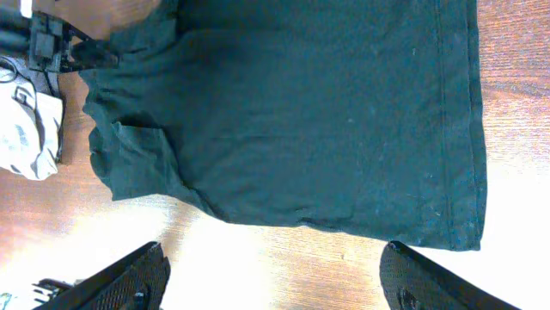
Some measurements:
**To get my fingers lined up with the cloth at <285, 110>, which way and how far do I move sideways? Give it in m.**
0.014 metres right

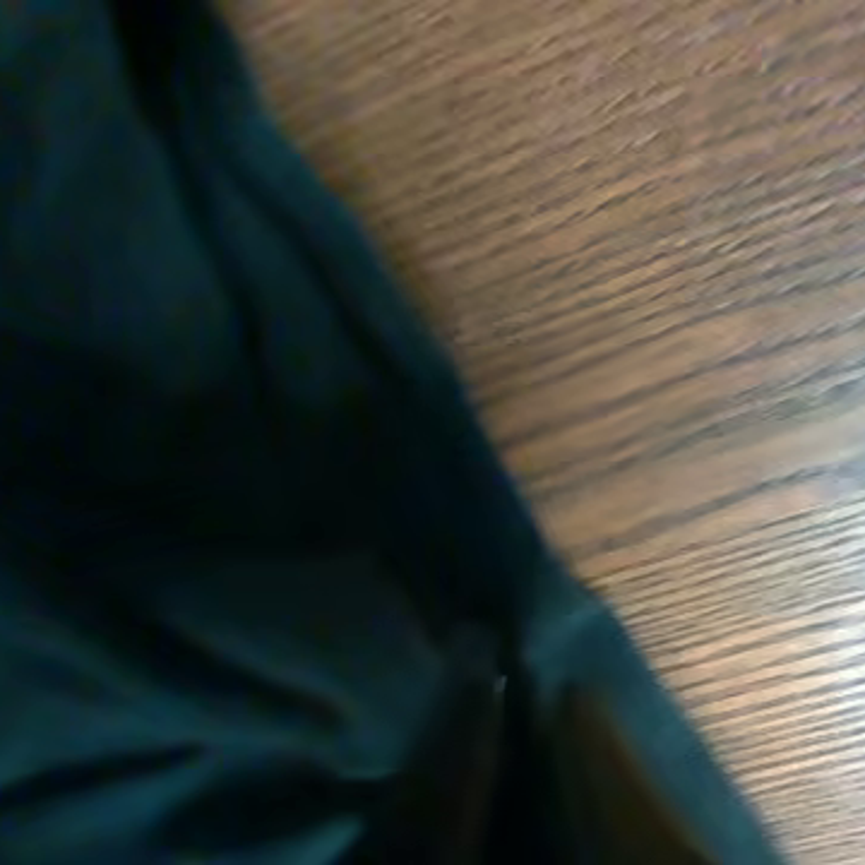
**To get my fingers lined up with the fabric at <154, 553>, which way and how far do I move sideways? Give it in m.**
0.055 metres left

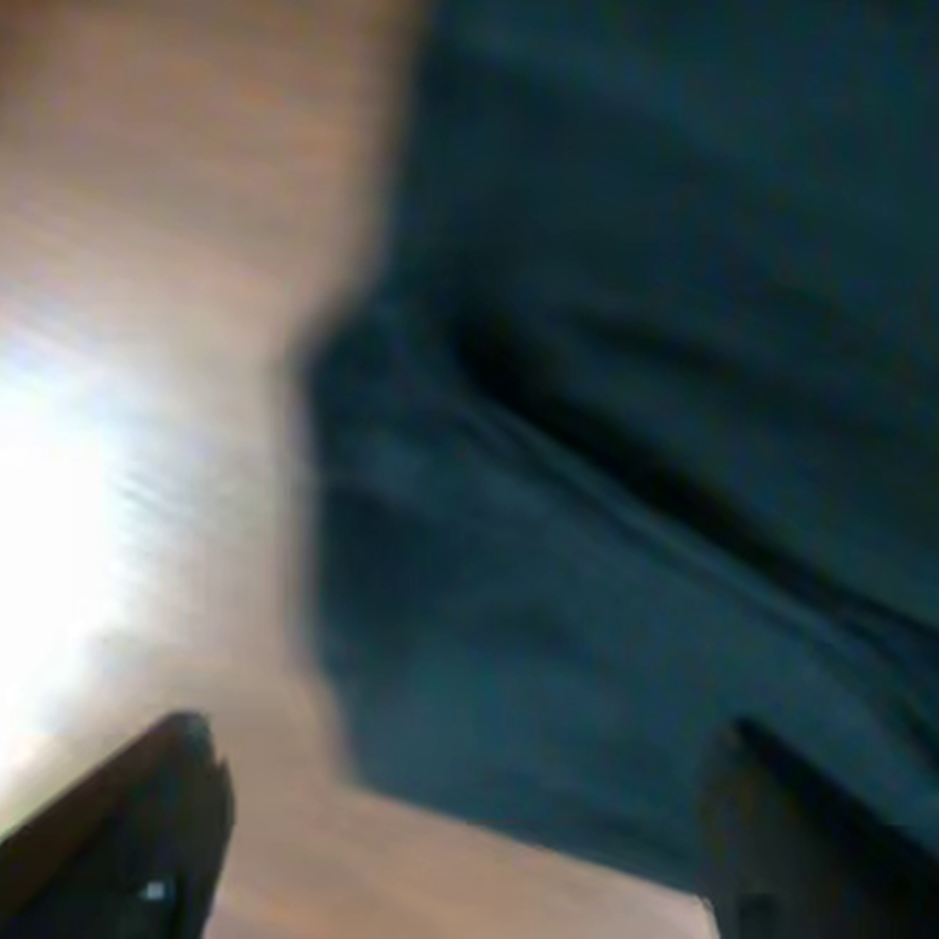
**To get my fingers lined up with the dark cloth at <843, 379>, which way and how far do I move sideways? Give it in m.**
0.086 metres right

